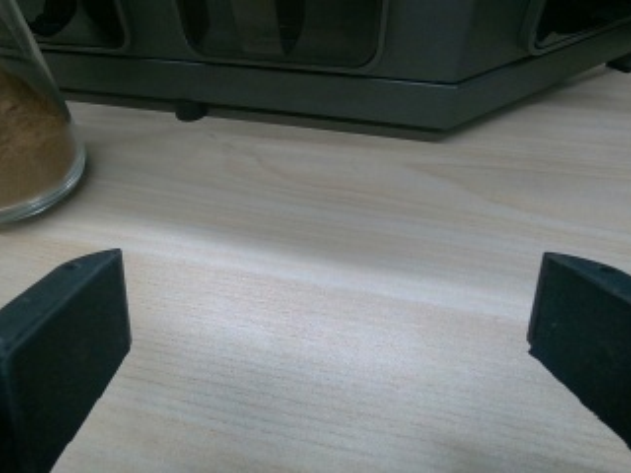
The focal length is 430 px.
Relative to the camera, the surface at <507, 97> sits at a depth of twenty-two centimetres.
The estimated depth of the surface at <170, 255> from the camera is seventeen centimetres.
Compared with the surface at <117, 30>, the surface at <531, 97> is farther from the lens by five centimetres.
Measured from the camera, the closer of the surface at <468, 288> and the surface at <555, 387> is the surface at <555, 387>.
